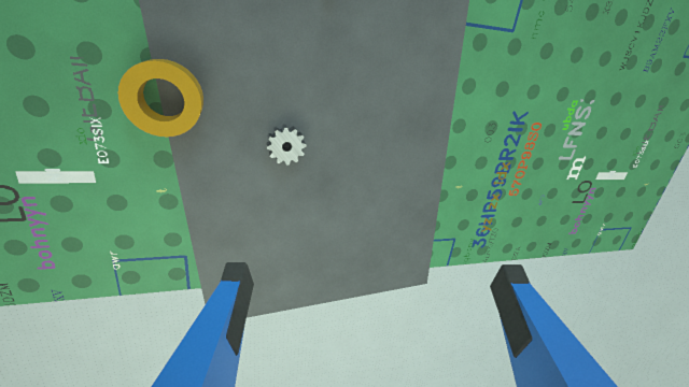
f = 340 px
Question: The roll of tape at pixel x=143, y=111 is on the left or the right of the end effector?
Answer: left

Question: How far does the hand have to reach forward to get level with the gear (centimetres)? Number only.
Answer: 18.0

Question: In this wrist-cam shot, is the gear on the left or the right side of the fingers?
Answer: left

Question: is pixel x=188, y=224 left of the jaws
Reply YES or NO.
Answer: YES

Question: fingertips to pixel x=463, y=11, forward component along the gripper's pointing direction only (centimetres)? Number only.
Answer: 27.0

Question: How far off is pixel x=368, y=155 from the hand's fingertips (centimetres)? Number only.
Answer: 23.3

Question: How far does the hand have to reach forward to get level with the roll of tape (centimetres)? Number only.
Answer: 16.0

